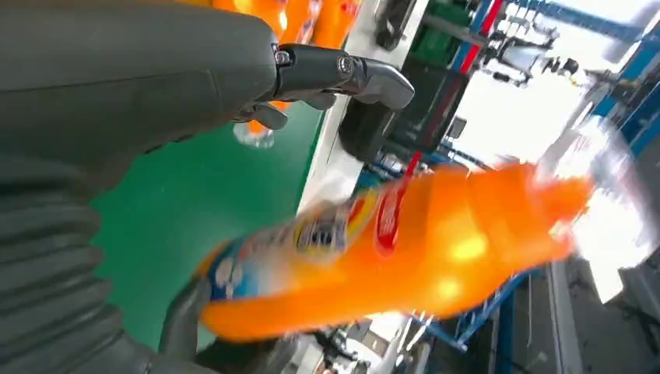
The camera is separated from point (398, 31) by 95 centimeters.
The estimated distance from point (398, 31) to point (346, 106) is 26 centimeters.
